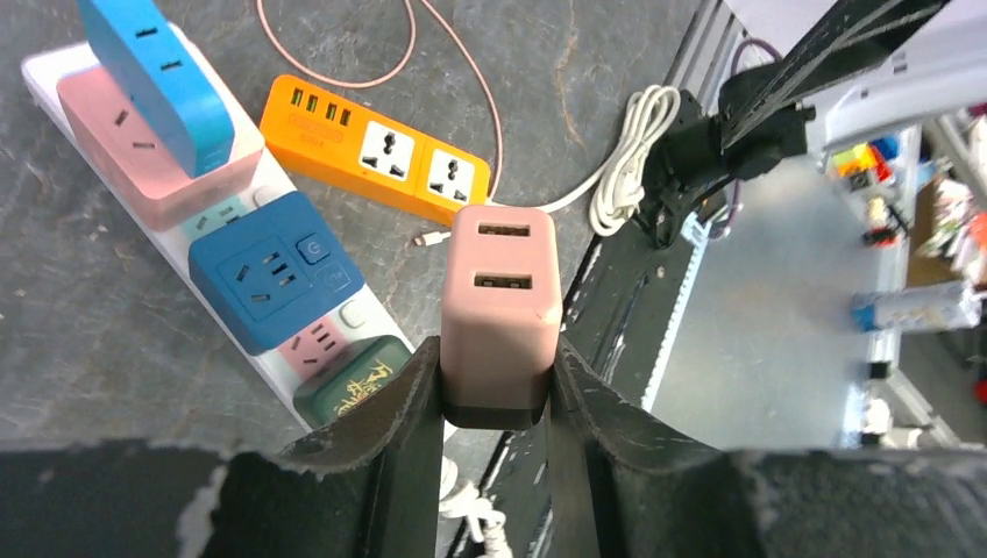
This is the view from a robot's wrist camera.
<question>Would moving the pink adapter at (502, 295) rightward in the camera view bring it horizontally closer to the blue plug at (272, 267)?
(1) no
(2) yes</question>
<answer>(1) no</answer>
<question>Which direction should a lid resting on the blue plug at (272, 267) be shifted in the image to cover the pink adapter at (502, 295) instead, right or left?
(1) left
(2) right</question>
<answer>(2) right</answer>
